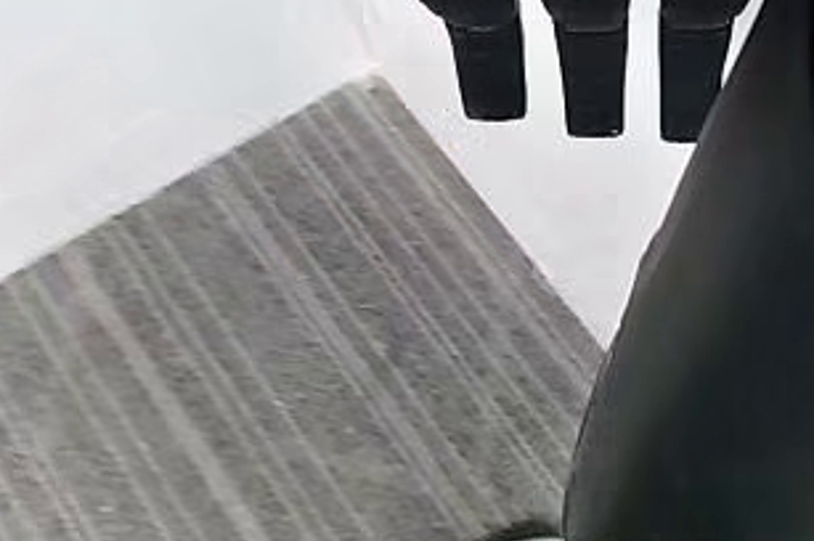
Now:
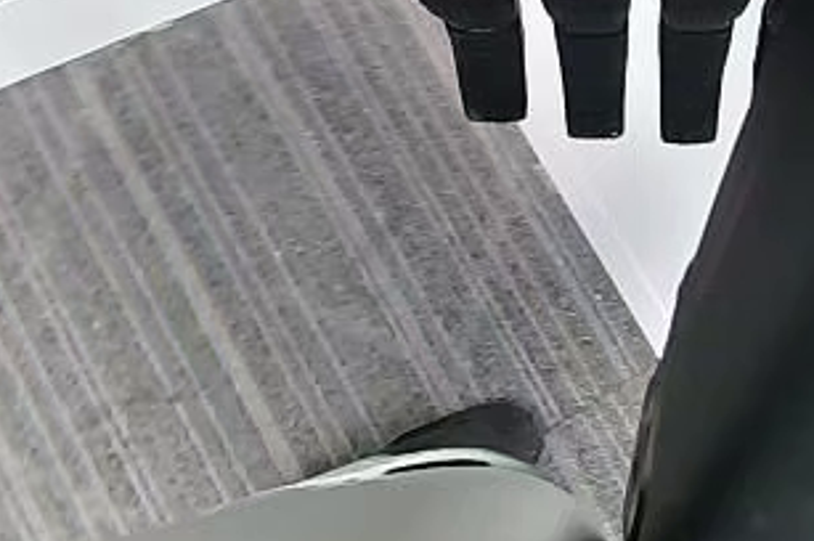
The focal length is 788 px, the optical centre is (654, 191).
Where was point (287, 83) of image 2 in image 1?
[277, 231]
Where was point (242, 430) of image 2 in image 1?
out of view
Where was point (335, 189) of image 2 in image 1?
[333, 330]
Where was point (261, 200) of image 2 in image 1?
[260, 352]
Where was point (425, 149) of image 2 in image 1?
[419, 272]
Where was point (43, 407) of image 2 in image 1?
out of view
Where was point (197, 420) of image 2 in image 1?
out of view
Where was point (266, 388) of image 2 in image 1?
out of view
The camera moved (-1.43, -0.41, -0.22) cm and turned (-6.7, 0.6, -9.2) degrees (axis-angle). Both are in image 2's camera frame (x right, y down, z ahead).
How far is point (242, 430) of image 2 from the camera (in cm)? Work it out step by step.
Same point in image 1: out of view, so can't triangulate
Depth ≈ 57.4 cm
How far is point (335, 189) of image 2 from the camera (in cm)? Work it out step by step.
Same point in image 1: (333, 330)
Lens distortion: small
With the camera's turn undone = (333, 330) rotated by (6.7, -0.6, 9.2) degrees = (316, 184)
Shift in x = 316 - 335 = -19 px
Pixels from centre = 316 - 654 = -338 px
Depth = (focal length * move right - pixels from centre * move ahead) / shift = (788 * (-1.43) - (-338) * (-0.22)) / (-19) = (-1126.84 - 74.36) / (-19) = -1201.2 / (-19) = 63.2 cm
